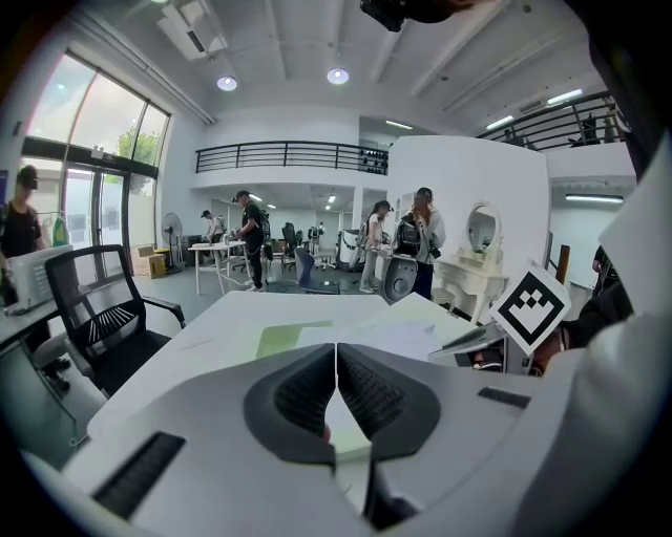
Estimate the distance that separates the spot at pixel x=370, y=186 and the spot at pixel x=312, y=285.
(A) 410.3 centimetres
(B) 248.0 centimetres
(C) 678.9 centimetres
(A) 410.3 centimetres
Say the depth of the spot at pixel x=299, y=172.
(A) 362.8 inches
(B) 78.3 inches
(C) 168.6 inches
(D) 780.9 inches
(C) 168.6 inches
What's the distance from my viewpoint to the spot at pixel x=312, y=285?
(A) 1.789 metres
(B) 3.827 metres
(A) 1.789 metres
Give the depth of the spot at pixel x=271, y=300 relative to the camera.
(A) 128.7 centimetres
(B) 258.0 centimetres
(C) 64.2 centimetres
(C) 64.2 centimetres
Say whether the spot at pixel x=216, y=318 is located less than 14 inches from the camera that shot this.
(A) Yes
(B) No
(B) No
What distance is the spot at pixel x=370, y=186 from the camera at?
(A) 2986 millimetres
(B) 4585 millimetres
(B) 4585 millimetres
